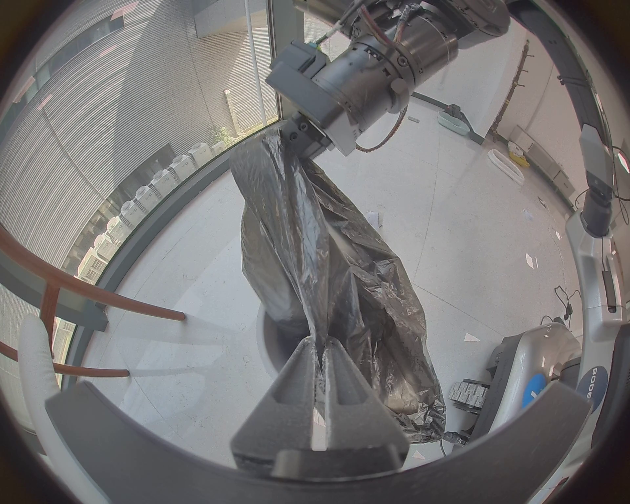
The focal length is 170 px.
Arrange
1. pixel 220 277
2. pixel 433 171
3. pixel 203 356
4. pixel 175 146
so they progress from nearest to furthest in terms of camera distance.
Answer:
pixel 203 356, pixel 220 277, pixel 175 146, pixel 433 171

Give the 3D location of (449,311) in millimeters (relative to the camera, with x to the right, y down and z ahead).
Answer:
(430, 188, 440)

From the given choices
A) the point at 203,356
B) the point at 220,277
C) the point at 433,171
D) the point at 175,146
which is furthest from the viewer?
the point at 433,171

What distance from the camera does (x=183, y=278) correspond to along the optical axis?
0.483m

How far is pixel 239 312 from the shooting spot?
0.443m

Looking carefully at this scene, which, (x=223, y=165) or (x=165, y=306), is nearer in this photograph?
(x=165, y=306)

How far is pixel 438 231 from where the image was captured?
585 mm

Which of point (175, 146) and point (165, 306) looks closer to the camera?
point (165, 306)

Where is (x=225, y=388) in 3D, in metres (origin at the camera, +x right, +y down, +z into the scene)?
(-0.234, 0.357, 0.343)

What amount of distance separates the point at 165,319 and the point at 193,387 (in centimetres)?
22.7

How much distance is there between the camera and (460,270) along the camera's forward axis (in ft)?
1.660

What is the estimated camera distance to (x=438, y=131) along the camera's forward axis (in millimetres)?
1144

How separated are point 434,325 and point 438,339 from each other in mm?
45

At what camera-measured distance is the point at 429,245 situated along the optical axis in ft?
1.815

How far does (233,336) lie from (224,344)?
34 mm

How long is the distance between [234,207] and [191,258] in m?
0.251

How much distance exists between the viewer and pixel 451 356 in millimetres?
374

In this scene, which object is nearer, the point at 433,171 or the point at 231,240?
the point at 231,240

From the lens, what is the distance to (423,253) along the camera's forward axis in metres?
0.539

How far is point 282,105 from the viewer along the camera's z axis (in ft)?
2.822

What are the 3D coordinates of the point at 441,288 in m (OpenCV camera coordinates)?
(0.418, 0.117, 0.478)

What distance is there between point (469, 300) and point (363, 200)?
54.1 centimetres

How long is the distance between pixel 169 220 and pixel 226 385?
0.661m
